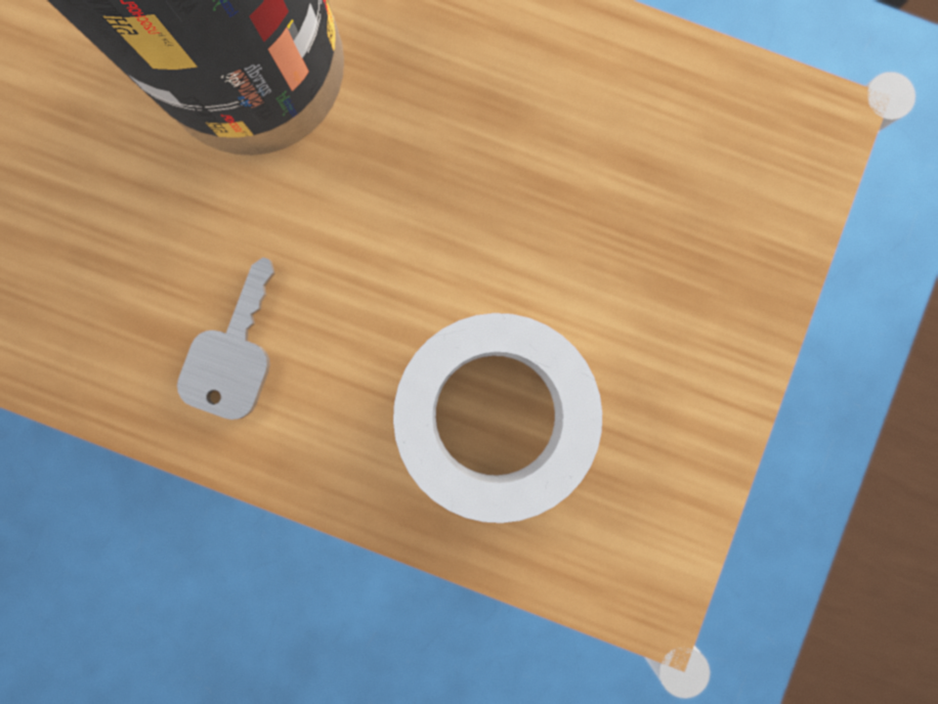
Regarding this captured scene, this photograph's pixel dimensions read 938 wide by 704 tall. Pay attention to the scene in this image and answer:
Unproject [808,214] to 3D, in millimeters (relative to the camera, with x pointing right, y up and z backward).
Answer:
(92, 37, -213)

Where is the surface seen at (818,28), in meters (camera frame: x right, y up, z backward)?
(0.246, 0.227, -0.552)

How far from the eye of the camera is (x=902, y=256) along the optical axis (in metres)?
0.543

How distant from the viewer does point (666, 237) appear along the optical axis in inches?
8.37

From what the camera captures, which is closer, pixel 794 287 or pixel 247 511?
pixel 794 287

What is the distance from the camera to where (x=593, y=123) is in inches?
8.44

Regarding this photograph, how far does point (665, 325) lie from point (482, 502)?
0.228ft

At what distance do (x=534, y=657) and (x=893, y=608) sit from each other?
1087 millimetres

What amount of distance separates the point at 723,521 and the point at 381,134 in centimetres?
13.9

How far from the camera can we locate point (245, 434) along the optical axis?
0.688 feet

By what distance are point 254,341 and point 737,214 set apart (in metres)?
0.135

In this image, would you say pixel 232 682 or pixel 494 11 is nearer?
pixel 494 11

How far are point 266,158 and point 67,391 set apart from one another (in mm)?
82

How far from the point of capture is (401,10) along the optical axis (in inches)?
8.51

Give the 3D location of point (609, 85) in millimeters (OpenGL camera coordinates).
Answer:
(38, 73, -215)

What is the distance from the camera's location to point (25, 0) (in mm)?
216

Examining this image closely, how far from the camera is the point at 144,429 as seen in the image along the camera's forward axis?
21.0 cm

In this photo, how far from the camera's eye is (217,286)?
21.2 centimetres

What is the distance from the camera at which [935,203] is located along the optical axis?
0.545 metres

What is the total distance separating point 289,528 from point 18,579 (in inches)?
7.33
